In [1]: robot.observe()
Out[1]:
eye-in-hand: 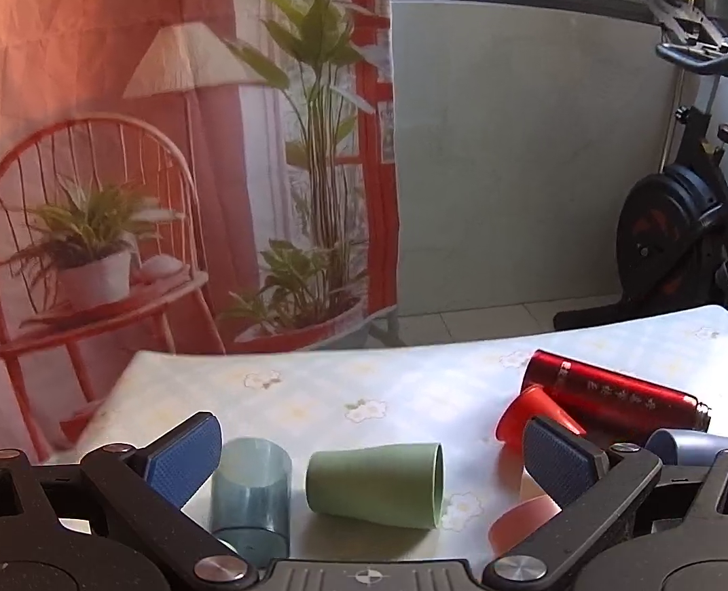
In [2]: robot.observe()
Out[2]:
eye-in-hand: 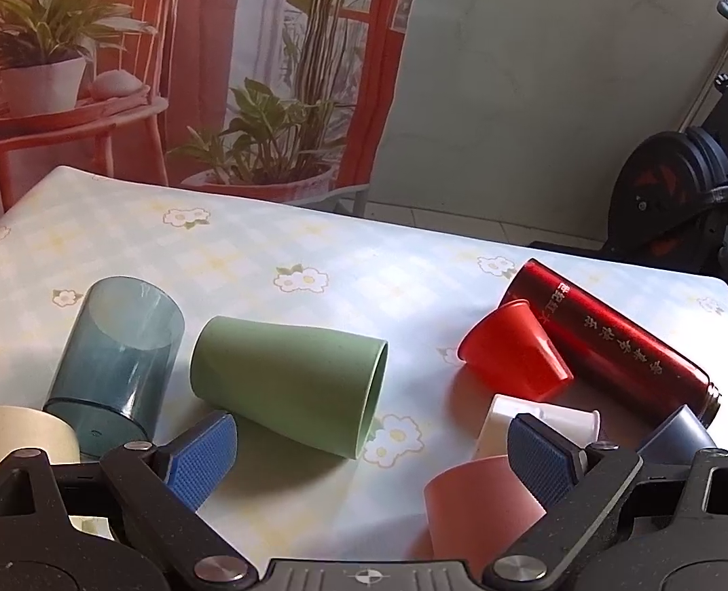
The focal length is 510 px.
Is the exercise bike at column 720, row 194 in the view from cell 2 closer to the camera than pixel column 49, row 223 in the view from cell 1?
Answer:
nope
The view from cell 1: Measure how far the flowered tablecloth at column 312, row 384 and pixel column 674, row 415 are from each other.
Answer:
15.4 inches
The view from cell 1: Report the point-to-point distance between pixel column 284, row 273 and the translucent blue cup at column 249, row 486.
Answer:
29.4 inches
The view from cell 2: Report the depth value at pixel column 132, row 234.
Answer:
16.6 inches
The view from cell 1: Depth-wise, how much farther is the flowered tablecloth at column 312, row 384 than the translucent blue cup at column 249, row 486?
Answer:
8.5 inches
